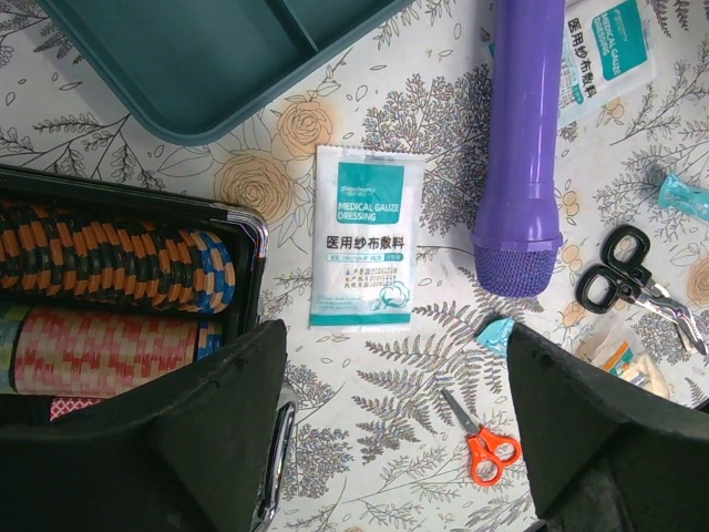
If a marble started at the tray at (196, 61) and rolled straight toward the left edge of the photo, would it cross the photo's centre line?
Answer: No
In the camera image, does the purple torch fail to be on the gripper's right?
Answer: No
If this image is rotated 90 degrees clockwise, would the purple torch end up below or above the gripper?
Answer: Below
